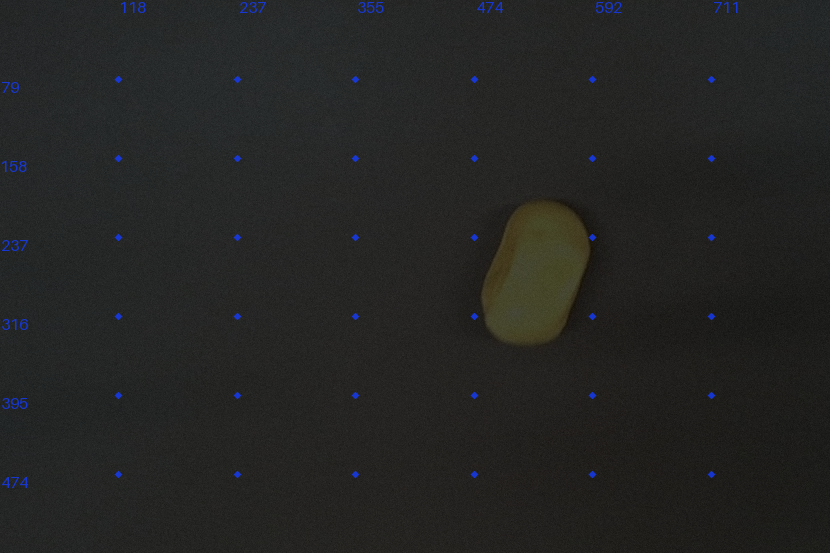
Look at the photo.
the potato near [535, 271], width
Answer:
about 6 centimetres
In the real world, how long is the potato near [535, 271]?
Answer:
about 10 centimetres
